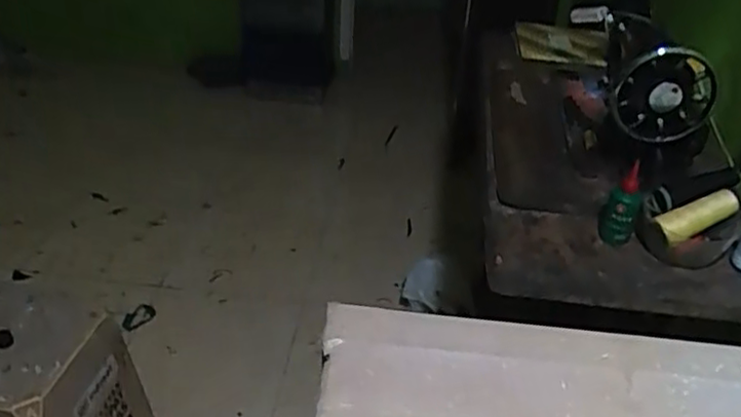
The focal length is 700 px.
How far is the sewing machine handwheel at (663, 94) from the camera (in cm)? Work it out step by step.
Edges: (610, 94), (717, 94)
Real size ~ 14.9 cm
Apparent size = 717 - 610 = 107 px
Depth = focal length * real size / apparent size = 700 * 14.9 / 107 = 97.5 cm
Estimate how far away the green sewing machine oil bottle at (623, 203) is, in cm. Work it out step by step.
Edges: (638, 159), (609, 244)
Real size ~ 12.1 cm
Apparent size = sqrt((638 - 609)**2 + (244 - 159)**2) = 90 px
Depth = focal length * real size / apparent size = 700 * 12.1 / 90 = 94.1 cm
